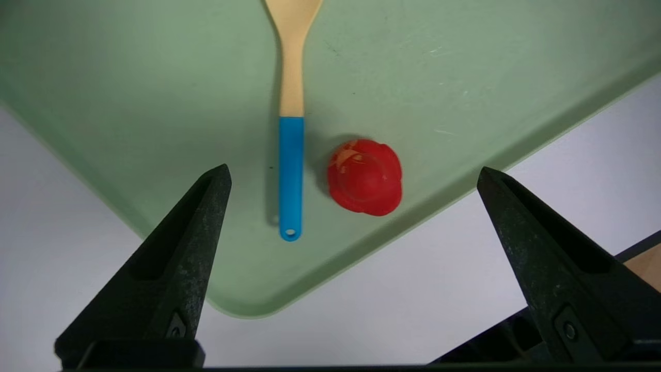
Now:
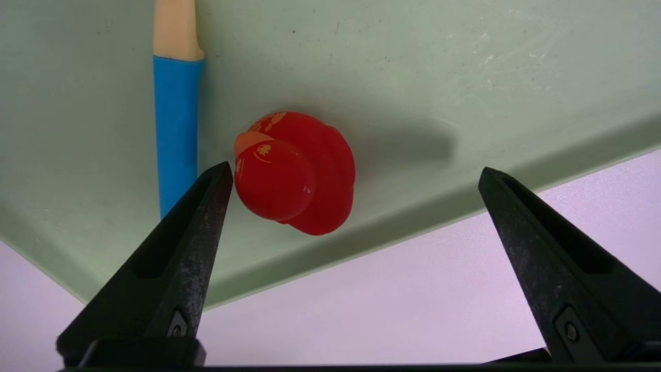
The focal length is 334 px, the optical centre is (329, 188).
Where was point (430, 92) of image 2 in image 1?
[435, 116]
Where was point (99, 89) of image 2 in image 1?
[235, 142]
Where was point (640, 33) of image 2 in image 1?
[541, 69]
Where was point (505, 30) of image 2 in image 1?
[470, 76]
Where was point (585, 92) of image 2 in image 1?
[522, 103]
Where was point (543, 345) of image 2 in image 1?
hidden
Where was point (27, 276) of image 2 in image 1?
hidden
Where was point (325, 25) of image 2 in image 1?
[371, 87]
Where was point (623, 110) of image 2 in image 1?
[547, 111]
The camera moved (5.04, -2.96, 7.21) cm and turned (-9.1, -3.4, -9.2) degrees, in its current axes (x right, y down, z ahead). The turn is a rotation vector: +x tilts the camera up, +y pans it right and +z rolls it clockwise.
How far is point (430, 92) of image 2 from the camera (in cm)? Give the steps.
Match in image 1: (435, 116)
Lens distortion: small
Corrected for the turn = (435, 116) rotated by (9.1, 3.4, 9.2) degrees = (478, 77)
Disparity in x = 478 − 430 = 48 px
Pixels from centre = 478 − 329 = 149 px
Depth = (focal length × move right − pixels from centre × move ahead) / disparity = (334 × 5.04 − 149 × 7.21) / 48 = (1683.36 − 1074.29) / 48 = 609.07 / 48 = 12.7 cm
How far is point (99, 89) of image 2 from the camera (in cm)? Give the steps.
Match in image 1: (235, 142)
Lens distortion: small
Corrected for the turn = (235, 142) rotated by (9.1, 3.4, 9.2) degrees = (266, 74)
Disparity in x = 266 − 99 = 167 px
Pixels from centre = 266 − 329 = -63 px
Depth = (focal length × move right − pixels from centre × move ahead) / disparity = (334 × 5.04 − (-63) × 7.21) / 167 = (1683.36 − (-454.23)) / 167 = 2137.59 / 167 = 12.8 cm
